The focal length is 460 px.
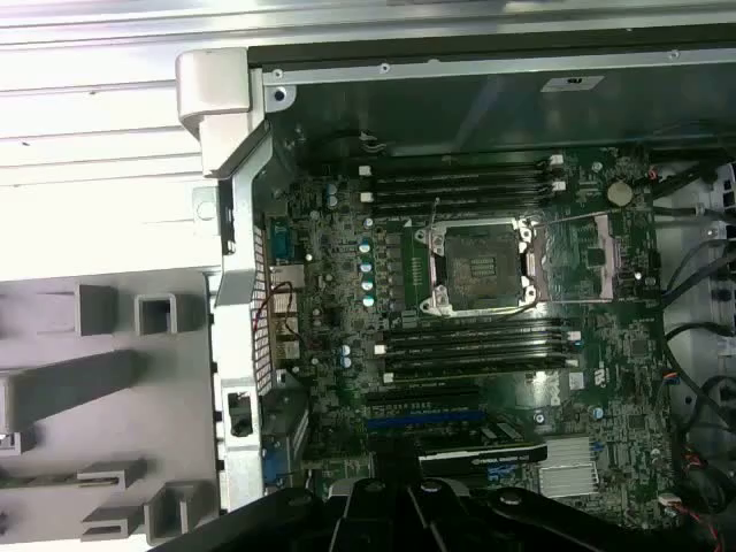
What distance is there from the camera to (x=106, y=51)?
0.380 meters

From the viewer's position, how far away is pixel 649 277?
0.362m

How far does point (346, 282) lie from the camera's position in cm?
35.8

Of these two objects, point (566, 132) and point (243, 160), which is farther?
point (566, 132)

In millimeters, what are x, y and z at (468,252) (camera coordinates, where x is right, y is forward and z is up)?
(79, 358, 23)

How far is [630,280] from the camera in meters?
0.363

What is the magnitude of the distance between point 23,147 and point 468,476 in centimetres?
44.9

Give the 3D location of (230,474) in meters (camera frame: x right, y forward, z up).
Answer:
(-0.061, 0.202, -0.086)

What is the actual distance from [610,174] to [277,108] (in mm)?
284

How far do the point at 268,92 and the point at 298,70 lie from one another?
0.017 metres

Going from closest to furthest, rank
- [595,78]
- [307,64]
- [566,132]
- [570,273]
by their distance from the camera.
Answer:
[307,64], [595,78], [566,132], [570,273]

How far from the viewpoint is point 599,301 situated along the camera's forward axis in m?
0.362

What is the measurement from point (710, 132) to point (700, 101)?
0.294ft

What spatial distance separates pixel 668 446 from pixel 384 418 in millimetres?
228

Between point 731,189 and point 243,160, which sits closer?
point 243,160

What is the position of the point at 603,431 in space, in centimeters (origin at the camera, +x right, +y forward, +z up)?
(18.7, 35.8, -11.9)

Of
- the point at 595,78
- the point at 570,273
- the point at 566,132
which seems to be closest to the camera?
the point at 595,78

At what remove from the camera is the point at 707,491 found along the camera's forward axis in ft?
1.150

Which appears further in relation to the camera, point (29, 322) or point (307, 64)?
point (29, 322)

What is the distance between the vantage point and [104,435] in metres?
0.362

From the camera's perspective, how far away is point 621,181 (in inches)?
14.18

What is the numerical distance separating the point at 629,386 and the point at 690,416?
0.059 metres

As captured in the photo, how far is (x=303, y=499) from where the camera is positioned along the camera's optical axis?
0.352 ft
